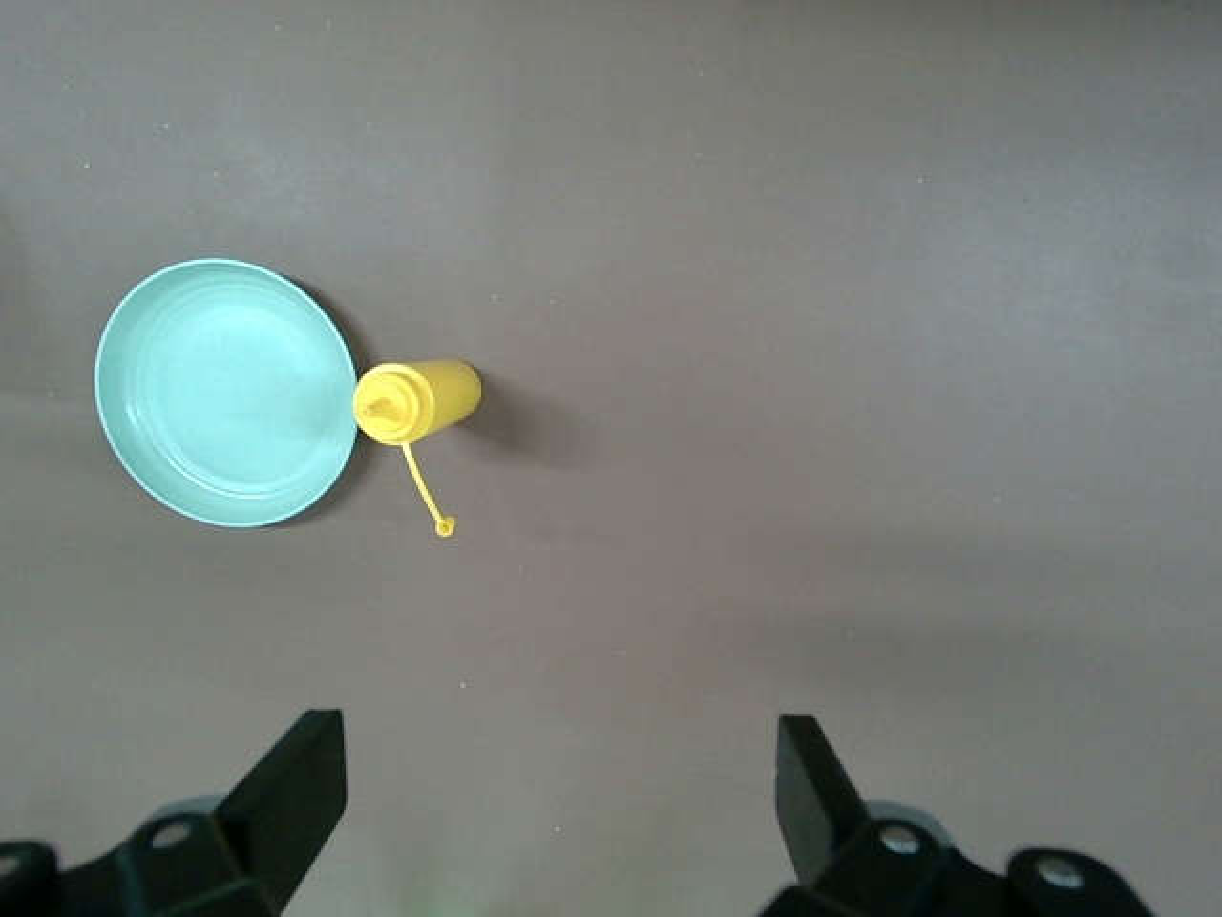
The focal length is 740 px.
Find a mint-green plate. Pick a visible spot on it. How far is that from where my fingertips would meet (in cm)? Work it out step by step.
Where the fingertips would meet: pixel (566, 731), depth ~ 16.4 cm
Mint-green plate: pixel (222, 373), depth ~ 55.8 cm
Ahead = object depth - fingertip depth = 55.8 - 16.4 = 39.4 cm
Right of the fingertips ~ -28.8 cm
Down from the fingertips ~ -12.7 cm
Straight-line distance = sqrt(ahead**2 + right**2 + down**2) = sqrt(39.4**2 + (-28.8)**2 + (-12.7)**2) = 50.4 cm
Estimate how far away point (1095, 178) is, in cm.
52.1
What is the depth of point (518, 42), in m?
0.515
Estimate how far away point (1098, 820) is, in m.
0.610
